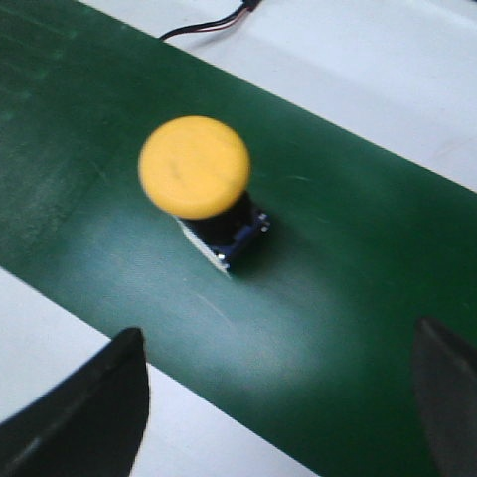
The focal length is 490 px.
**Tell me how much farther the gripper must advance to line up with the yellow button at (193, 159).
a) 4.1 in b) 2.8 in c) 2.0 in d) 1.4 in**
c)

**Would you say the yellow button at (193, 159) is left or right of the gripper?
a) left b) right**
a)

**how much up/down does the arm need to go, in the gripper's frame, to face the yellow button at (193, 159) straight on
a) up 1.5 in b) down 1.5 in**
a)

